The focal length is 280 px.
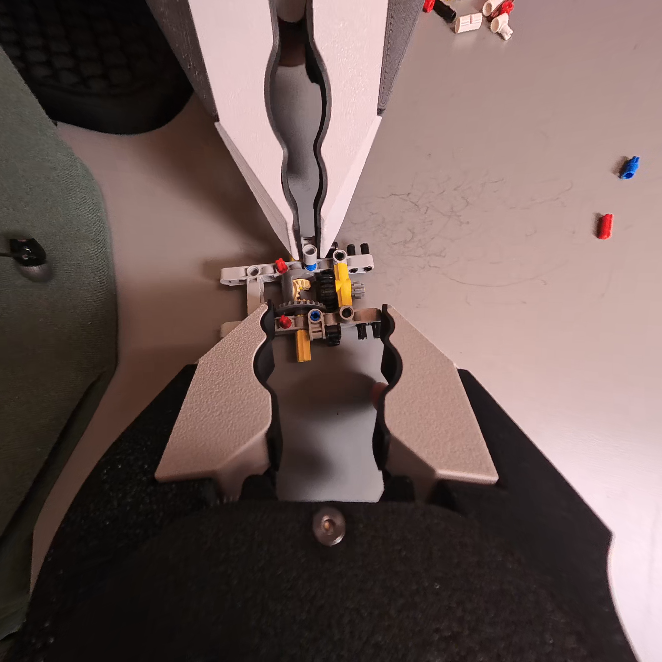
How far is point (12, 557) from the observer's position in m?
0.15

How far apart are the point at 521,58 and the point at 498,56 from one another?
0.02 metres

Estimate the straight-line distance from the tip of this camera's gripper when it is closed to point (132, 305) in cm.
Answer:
12.5

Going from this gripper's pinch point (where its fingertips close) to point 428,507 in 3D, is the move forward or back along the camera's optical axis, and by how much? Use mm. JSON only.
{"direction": "back", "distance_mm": 101}

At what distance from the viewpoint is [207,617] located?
0.04 meters

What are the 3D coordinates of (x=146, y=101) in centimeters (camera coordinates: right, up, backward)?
(-12.2, 15.2, -18.4)

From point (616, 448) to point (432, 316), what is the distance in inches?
4.60

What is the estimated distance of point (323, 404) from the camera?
0.16 metres

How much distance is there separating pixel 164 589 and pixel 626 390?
217 mm

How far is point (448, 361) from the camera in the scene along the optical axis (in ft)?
0.31

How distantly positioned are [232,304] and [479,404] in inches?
5.61

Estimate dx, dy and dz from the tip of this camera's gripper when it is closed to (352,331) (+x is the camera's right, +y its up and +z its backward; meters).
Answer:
(0.013, -0.015, -0.012)

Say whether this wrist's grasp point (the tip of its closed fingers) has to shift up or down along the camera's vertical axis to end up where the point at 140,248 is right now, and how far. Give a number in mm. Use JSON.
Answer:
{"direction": "up", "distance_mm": 39}

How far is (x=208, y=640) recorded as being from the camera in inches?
1.49

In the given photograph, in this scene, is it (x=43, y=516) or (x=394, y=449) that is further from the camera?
(x=43, y=516)

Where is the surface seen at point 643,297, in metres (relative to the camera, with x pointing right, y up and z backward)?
(0.181, 0.019, -0.161)

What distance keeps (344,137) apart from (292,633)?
5.44 inches

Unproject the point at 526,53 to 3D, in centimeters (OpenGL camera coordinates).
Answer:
(13.8, 19.6, -19.6)

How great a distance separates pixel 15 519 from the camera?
0.14 m

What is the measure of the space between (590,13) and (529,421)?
0.29 m

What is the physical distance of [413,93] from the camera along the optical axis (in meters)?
0.19

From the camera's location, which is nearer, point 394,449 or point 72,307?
point 394,449

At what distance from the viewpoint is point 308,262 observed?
0.484 ft

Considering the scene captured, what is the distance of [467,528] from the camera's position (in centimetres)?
4.9

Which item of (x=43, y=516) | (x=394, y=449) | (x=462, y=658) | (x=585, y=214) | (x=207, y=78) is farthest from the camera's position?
(x=585, y=214)

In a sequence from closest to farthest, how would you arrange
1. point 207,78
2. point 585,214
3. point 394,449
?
point 394,449 → point 207,78 → point 585,214
